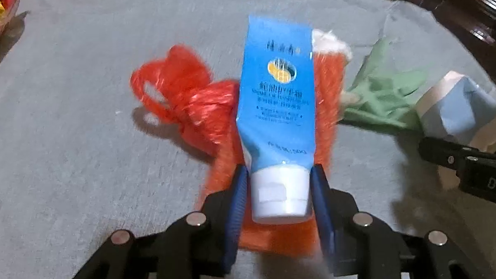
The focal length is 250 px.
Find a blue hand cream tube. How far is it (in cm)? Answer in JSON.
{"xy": [276, 92], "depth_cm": 13.3}
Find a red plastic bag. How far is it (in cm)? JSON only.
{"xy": [200, 105], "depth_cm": 14.1}
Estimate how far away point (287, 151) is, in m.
0.12
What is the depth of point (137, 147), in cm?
16.5
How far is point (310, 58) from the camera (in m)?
0.15
